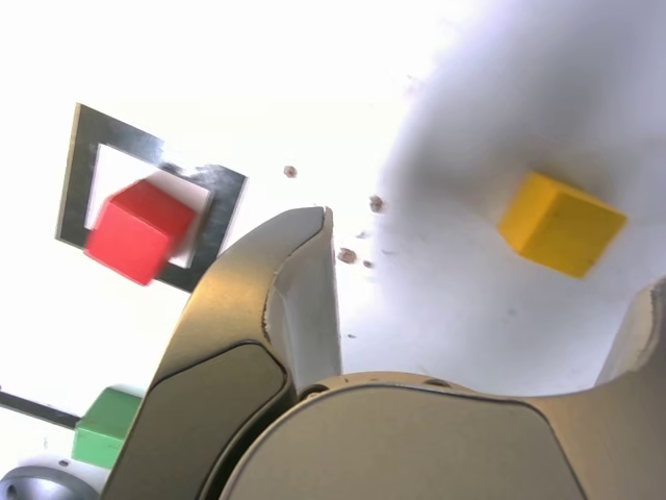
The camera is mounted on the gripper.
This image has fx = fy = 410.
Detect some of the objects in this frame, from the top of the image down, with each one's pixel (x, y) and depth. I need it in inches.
1. black square frame: [93, 128], 9.4 in
2. yellow cube: [557, 225], 8.1 in
3. red cube: [136, 230], 8.7 in
4. green cube: [100, 435], 11.8 in

